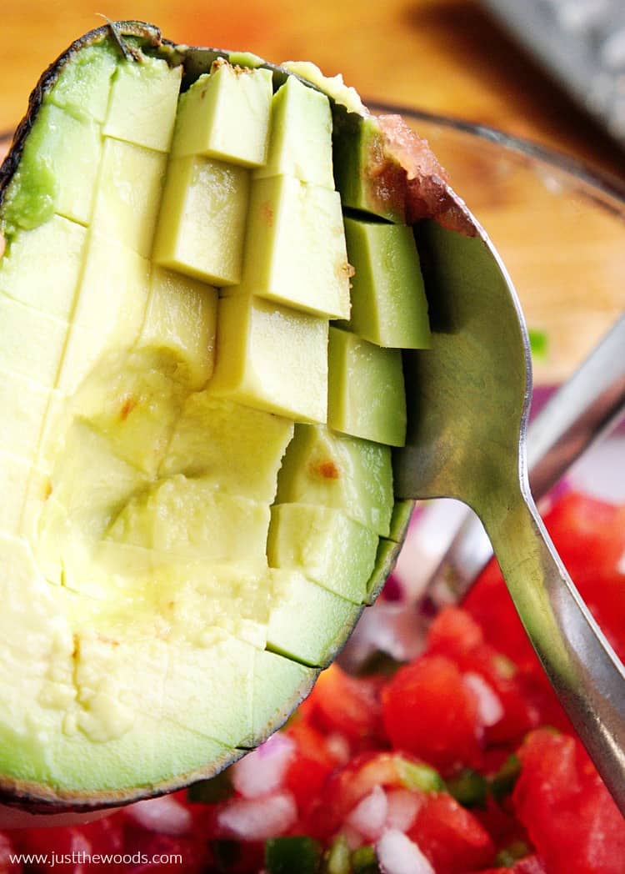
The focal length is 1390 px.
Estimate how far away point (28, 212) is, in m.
0.13
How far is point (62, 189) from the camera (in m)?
0.13
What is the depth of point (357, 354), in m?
0.15
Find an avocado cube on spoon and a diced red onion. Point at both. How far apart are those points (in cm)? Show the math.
Avocado cube on spoon: pixel (296, 248), depth ~ 13.8 cm
Diced red onion: pixel (258, 816), depth ~ 18.1 cm
Offset in the image plane ~ 6.8 cm
Depth offset = 18.1 - 13.8 = 4.3 cm
Distance = sqrt(offset in the image plane**2 + depth offset**2) = sqrt(6.8**2 + 4.3**2) = 8.0 cm
